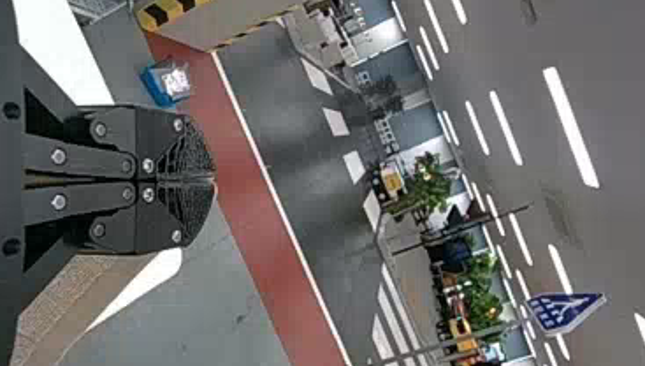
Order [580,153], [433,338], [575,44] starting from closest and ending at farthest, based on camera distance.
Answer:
[575,44], [580,153], [433,338]

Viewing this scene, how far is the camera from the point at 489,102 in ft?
21.405

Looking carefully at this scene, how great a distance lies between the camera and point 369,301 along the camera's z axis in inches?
187.64

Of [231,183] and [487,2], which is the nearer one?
[231,183]

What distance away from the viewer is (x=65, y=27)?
0.538 m

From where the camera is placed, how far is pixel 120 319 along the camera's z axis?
1.406 m

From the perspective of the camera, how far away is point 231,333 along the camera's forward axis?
1946mm

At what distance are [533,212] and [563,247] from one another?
1007 millimetres

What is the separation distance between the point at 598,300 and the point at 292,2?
3.020 meters

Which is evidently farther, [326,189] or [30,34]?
[326,189]

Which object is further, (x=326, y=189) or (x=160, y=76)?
(x=326, y=189)

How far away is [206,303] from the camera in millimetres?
1869

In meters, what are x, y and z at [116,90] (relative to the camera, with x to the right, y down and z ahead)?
(-0.983, -0.443, 1.868)

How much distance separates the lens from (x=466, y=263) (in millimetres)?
12811

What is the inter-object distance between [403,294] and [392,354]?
7.383ft

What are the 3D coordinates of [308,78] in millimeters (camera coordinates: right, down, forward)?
(-240, -1845, 6729)

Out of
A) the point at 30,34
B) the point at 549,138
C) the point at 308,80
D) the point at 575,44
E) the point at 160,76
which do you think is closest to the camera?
the point at 30,34

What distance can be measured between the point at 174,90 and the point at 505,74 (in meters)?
4.601

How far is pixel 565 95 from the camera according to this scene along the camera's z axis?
353.8 centimetres

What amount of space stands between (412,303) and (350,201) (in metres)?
2.781

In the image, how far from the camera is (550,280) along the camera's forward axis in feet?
23.247

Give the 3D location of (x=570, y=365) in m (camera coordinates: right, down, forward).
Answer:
(5.852, 4.302, 8.675)

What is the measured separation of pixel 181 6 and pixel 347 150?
542.1cm
